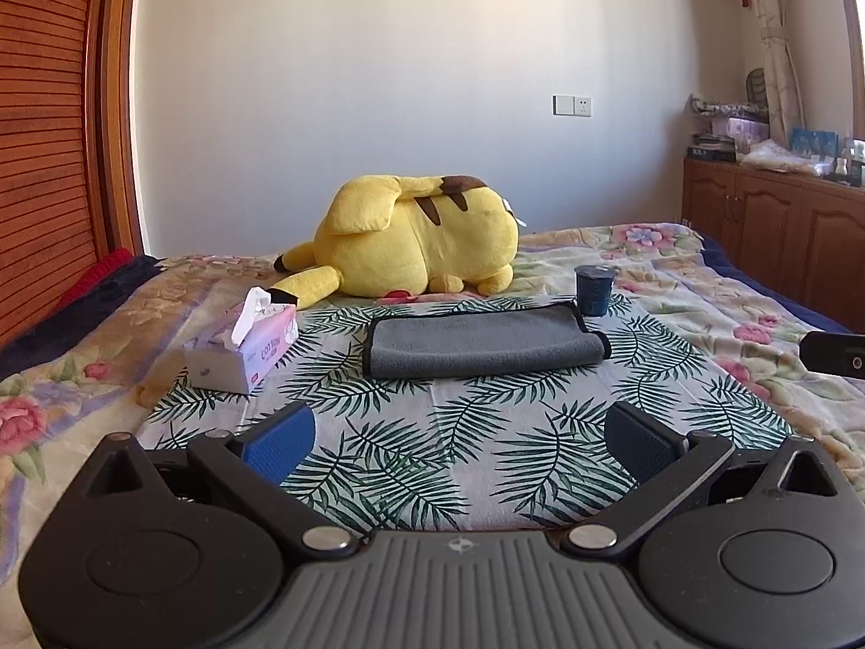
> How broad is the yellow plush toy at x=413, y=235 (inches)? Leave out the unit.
8.3
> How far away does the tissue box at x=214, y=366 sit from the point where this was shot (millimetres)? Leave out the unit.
444
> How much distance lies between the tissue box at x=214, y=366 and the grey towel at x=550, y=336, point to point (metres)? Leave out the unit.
0.409
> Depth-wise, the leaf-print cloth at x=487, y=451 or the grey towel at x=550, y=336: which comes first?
leaf-print cloth
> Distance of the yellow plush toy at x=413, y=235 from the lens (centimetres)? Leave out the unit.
79.9
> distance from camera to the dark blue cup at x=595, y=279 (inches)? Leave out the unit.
25.5
